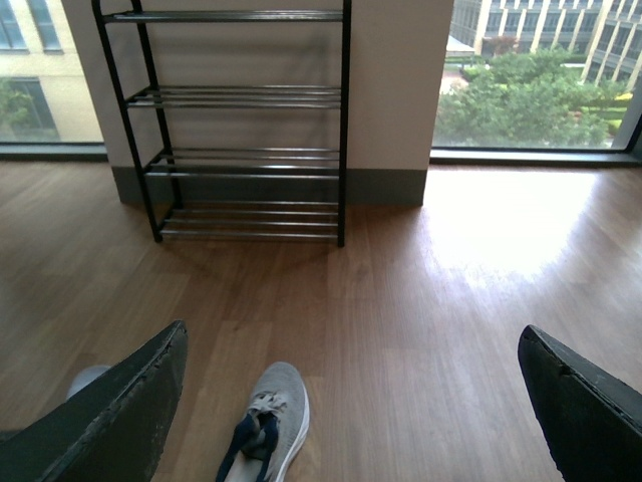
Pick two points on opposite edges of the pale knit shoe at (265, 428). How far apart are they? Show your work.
Real size ≈ 9.0 cm
Opposite edges: (243, 418), (301, 445)
Size in pixels = √((301 - 243)² + (445 - 418)²) = 64 px
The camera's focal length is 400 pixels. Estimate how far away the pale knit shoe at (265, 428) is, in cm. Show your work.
Distance from the camera = focal length × real size / size in pixels = 400 × 9.0 / 64 = 56.2 cm
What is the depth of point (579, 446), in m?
0.078
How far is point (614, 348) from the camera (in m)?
0.745
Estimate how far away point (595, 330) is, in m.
0.782
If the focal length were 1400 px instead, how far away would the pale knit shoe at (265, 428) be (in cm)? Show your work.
Distance from the camera = focal length × real size / size in pixels = 1400 × 9.0 / 64 = 196.9 cm
